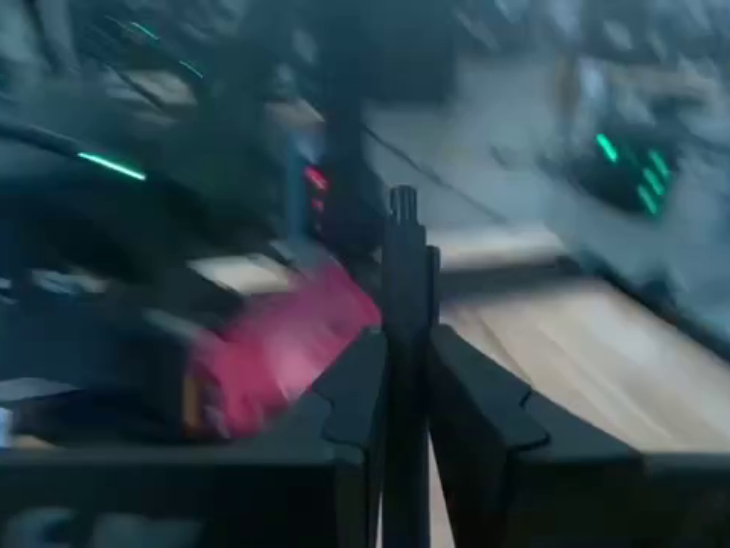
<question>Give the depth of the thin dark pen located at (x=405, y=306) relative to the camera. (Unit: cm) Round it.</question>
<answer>11</answer>
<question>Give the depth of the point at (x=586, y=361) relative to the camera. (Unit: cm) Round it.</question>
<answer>54</answer>
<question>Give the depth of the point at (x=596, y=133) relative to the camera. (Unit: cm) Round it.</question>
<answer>361</answer>
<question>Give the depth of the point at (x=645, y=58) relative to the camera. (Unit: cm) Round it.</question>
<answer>337</answer>
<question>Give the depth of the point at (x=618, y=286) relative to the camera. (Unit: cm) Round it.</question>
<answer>68</answer>
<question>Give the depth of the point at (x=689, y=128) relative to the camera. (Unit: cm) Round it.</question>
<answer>321</answer>
